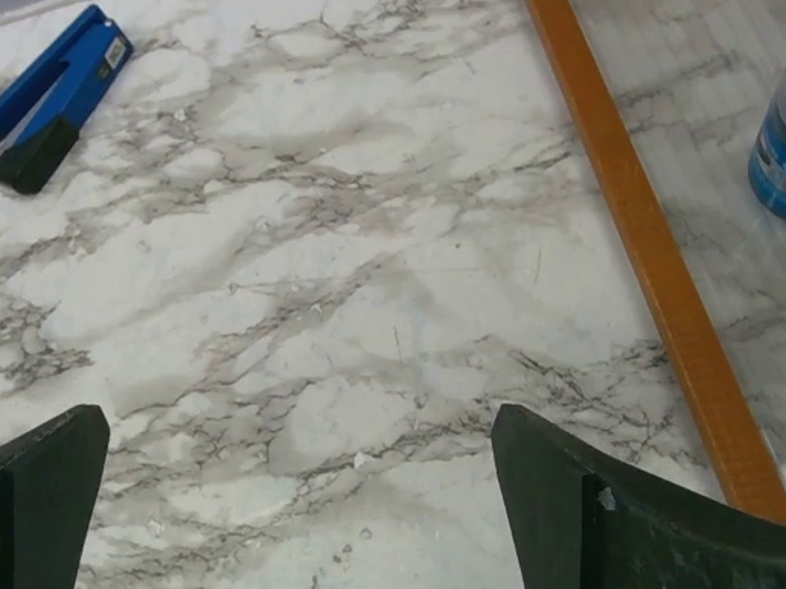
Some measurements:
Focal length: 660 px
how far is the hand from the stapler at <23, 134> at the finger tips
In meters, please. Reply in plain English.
0.425 m away.
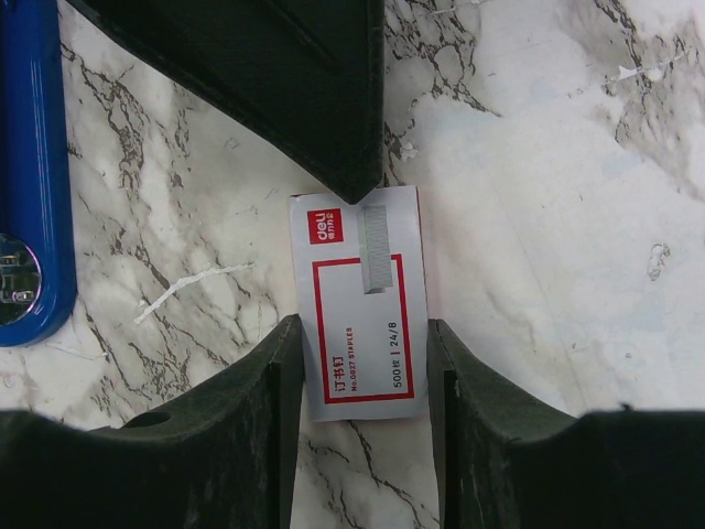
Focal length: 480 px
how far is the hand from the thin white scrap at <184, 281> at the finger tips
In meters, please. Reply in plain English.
0.062 m away.
